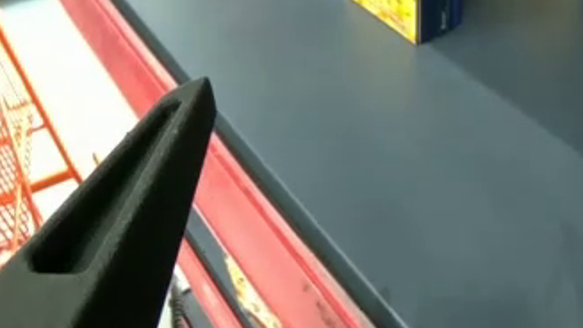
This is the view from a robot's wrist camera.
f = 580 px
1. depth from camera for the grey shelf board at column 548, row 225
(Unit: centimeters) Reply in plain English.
The estimated depth of the grey shelf board at column 548, row 225 from the camera is 26.1 cm.
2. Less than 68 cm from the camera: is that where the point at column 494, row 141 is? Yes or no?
yes
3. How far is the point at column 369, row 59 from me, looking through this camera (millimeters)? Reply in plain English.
Along the camera's viewing axis, the point at column 369, row 59 is 351 mm out.
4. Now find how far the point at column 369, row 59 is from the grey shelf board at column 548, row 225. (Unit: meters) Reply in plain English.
The distance from the grey shelf board at column 548, row 225 to the point at column 369, row 59 is 0.148 m.
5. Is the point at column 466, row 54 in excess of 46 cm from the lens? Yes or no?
no
